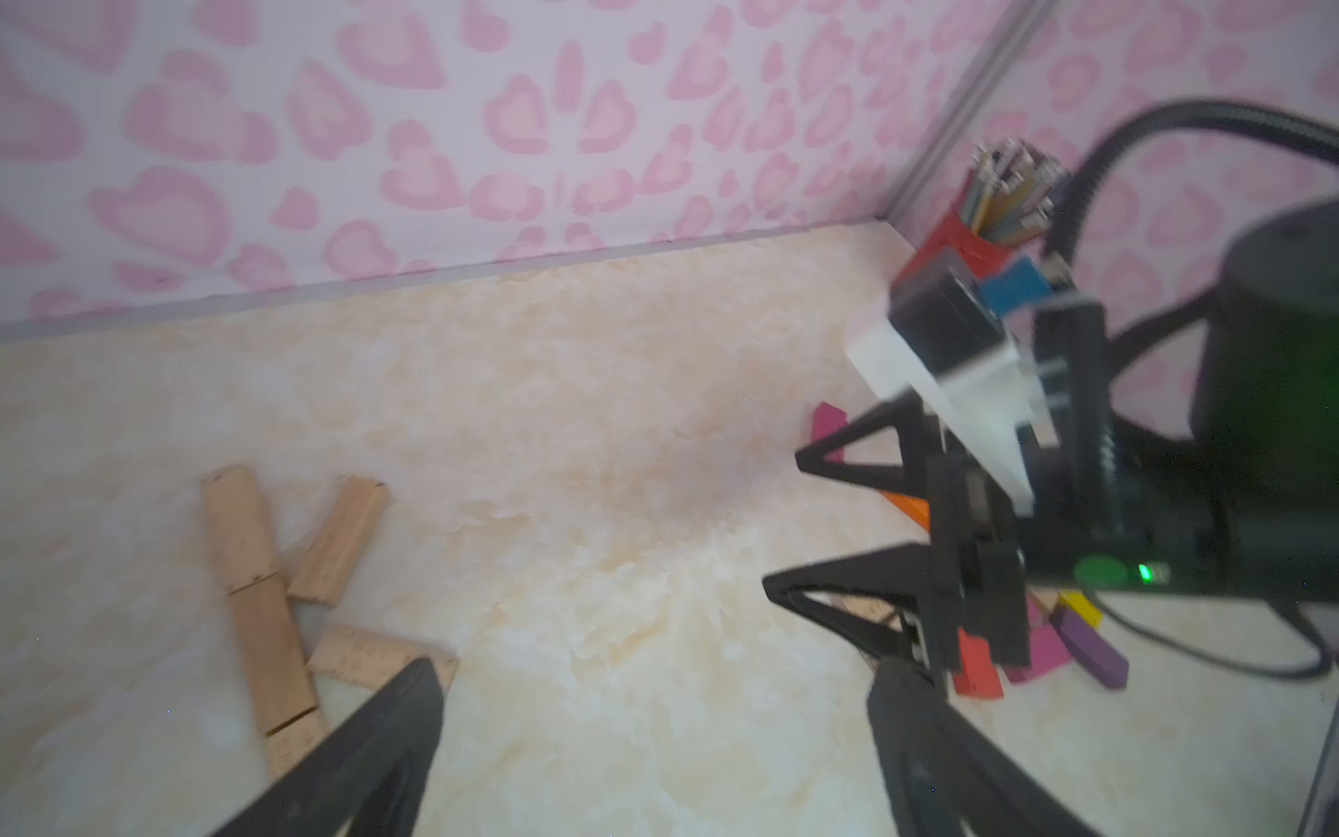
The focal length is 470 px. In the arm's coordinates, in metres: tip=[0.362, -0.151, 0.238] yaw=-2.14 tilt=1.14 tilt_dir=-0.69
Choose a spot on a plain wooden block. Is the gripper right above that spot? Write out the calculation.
Plain wooden block: at (318, 585)
Spot straight below the gripper: (550, 759)
Gap right in the image ≈ -0.148 m
Gap up in the image ≈ 0.077 m
Image right, in the arm's axes = (cos(yaw), sin(yaw)) = (cos(-2.14), sin(-2.14)) = (-0.539, -0.842)
Image up, in the arm's axes = (-sin(yaw), cos(yaw)) = (0.842, -0.539)
Move = gap right × image right + gap up × image up = -0.148 × (-0.539, -0.842) + 0.077 × (0.842, -0.539) = (0.145, 0.083) m
New position = tip + move = (0.362, -0.151) + (0.145, 0.083) = (0.507, -0.068) m
Length of the move = √(0.145² + 0.083²) = 0.167 m
Lined up (within 0.02 m)? 0.167 ≥ 0.02, so no
